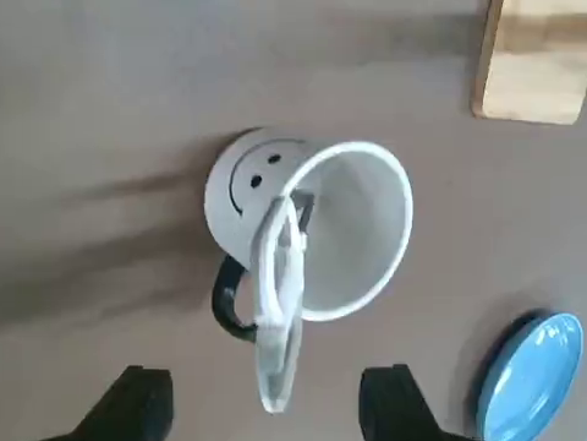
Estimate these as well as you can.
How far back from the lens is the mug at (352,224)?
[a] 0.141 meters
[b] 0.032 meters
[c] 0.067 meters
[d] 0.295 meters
[d]
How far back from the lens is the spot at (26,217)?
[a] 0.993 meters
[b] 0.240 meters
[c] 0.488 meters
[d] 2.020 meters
[b]
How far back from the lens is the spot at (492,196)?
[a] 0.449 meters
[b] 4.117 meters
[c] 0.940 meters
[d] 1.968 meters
[a]
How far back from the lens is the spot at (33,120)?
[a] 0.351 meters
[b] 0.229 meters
[b]
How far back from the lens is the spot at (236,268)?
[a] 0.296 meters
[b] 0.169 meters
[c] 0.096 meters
[a]
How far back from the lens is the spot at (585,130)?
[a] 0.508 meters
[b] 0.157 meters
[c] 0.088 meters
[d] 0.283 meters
[a]
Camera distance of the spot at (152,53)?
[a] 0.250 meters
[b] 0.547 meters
[a]
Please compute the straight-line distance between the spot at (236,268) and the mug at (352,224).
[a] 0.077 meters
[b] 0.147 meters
[a]
